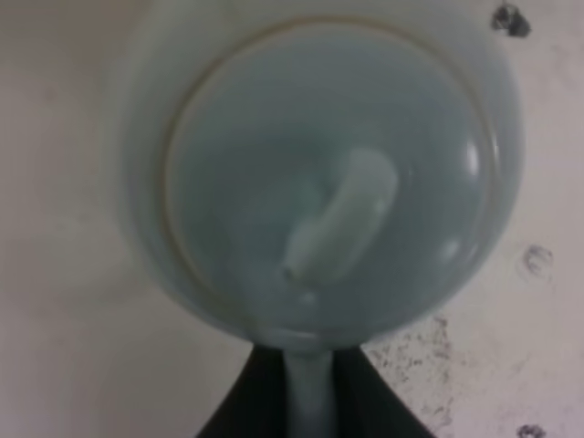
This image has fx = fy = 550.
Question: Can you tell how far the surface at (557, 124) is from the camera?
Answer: About 6.3 inches from the camera.

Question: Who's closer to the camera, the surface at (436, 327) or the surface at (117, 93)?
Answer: the surface at (117, 93)

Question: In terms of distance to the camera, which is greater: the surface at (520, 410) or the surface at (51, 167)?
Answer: That's the surface at (520, 410).

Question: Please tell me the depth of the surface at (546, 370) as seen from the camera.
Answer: I'd estimate 7.6 inches.

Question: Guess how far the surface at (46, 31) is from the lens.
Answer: Roughly 5.4 inches from the viewpoint.

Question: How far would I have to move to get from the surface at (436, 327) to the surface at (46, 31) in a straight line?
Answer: roughly 5.6 inches

